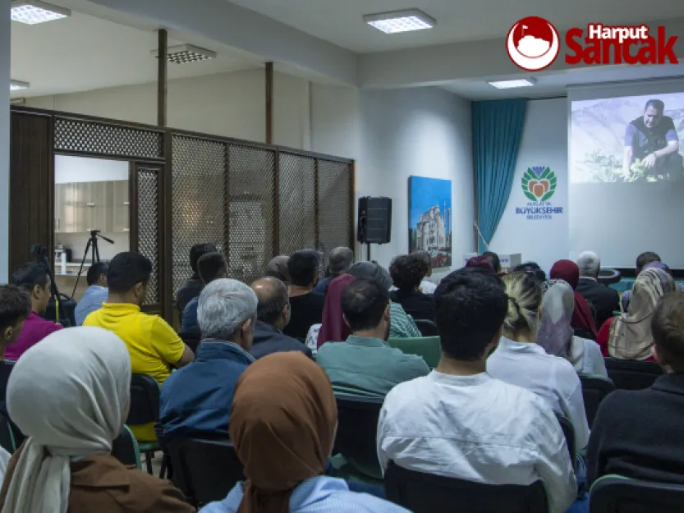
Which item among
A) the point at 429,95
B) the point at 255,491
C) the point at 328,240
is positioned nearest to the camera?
the point at 255,491

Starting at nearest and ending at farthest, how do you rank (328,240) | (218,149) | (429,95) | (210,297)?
1. (210,297)
2. (218,149)
3. (328,240)
4. (429,95)

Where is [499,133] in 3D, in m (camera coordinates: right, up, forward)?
(2.53, 1.98, 11.66)

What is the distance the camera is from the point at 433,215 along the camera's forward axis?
34.5 ft

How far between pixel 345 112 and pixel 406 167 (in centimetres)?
138

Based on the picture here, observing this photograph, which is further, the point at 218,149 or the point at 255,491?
the point at 218,149

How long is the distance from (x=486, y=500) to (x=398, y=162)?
8.18 metres

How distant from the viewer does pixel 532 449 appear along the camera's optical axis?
170cm

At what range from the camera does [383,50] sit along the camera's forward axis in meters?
8.78

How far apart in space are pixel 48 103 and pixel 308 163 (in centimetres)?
485

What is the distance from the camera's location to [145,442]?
3.04 meters

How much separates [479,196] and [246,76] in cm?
460

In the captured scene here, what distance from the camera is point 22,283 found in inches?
155

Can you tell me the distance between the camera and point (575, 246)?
10.3 m

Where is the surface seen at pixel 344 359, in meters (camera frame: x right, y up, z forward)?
(0.01, -0.35, 2.44)

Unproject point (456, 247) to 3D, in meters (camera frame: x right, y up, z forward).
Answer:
(1.81, 0.14, 11.39)

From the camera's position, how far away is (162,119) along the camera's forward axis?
6711mm

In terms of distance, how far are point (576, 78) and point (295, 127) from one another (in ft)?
13.1

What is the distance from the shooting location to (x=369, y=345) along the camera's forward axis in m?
2.54

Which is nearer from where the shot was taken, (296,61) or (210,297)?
(210,297)

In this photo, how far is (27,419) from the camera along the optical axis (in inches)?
50.9

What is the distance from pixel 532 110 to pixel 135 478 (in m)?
11.1

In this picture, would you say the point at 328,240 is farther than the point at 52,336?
Yes
